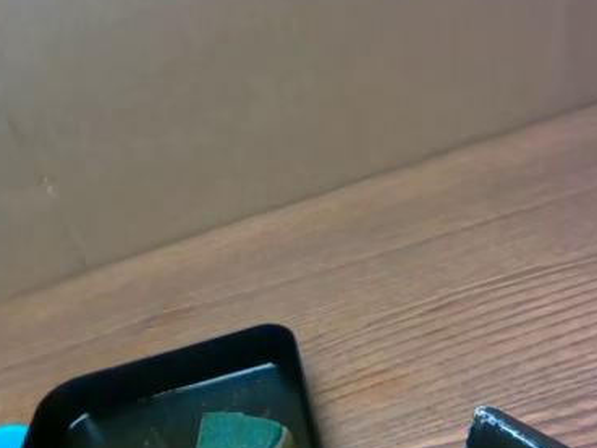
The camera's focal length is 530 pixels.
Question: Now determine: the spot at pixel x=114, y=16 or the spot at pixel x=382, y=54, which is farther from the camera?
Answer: The spot at pixel x=382, y=54

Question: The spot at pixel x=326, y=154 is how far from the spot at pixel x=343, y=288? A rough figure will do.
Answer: 218 mm

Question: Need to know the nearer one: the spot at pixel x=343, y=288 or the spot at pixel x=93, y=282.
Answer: The spot at pixel x=343, y=288

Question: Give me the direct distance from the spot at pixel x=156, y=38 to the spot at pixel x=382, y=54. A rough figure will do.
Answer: 241 mm

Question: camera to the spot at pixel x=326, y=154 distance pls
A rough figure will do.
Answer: 624 mm

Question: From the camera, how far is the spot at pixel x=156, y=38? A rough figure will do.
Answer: 527 mm

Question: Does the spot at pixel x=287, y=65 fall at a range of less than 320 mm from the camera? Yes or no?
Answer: No

